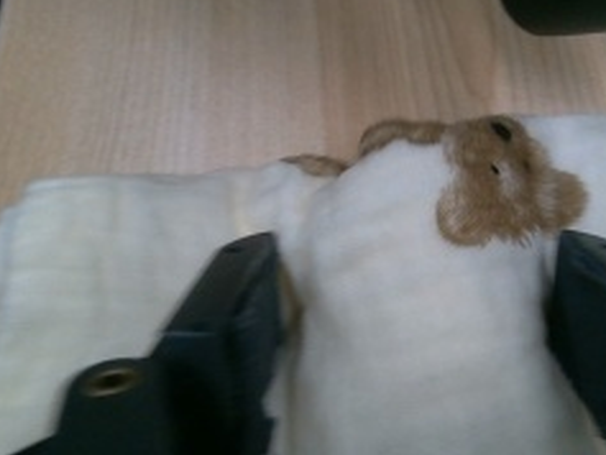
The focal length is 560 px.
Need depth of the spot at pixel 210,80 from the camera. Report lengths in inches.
Approx. 5.4 in.

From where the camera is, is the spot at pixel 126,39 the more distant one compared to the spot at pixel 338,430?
Yes.

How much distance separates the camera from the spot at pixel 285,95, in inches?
Approx. 5.3 in.

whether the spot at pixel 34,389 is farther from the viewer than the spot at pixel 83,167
No.

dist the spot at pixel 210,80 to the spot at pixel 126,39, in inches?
Approx. 1.0 in.

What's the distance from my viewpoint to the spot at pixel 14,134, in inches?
Approx. 5.4 in.

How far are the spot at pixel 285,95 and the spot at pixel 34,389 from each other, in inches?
Approx. 3.1 in.

